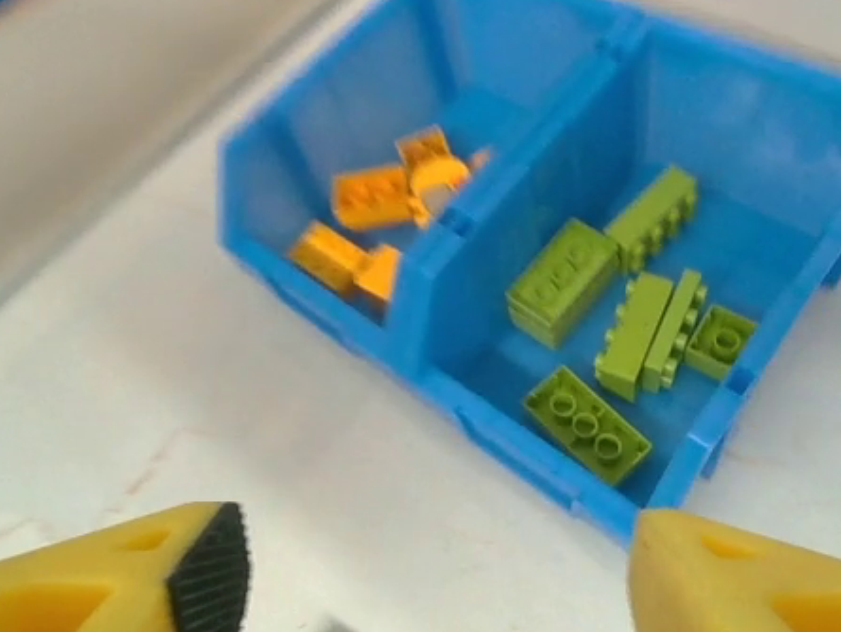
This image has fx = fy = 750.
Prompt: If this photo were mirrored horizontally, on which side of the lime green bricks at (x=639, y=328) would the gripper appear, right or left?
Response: right

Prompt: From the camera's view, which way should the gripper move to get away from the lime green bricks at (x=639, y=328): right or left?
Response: left

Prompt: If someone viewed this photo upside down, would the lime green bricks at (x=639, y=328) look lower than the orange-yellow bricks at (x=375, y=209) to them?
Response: no

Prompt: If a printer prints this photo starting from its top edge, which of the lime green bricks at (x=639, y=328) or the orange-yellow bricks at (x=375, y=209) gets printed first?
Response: the orange-yellow bricks

